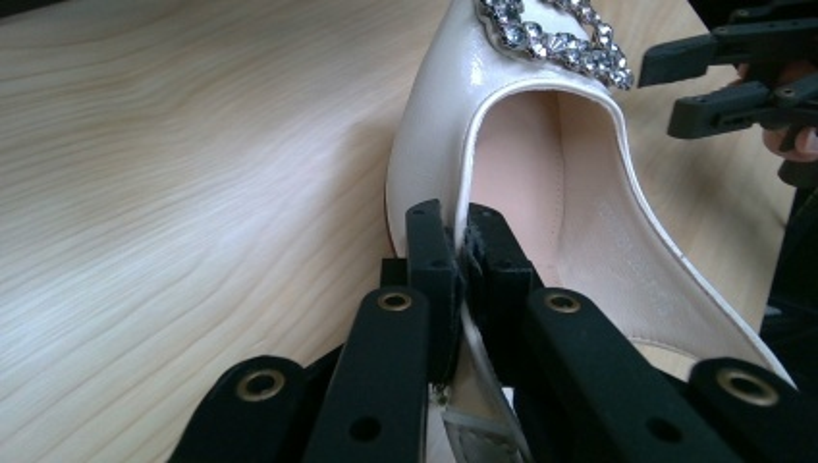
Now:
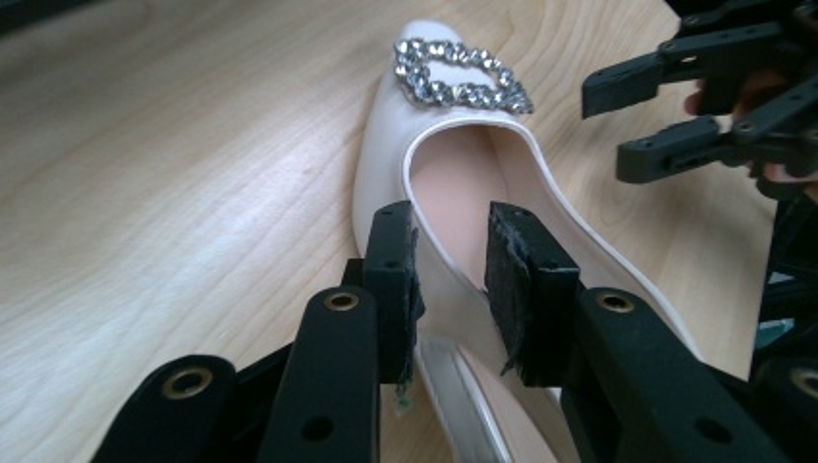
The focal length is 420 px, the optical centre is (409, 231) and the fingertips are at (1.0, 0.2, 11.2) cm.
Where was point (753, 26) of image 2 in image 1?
[797, 19]
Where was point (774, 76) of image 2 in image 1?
[808, 65]
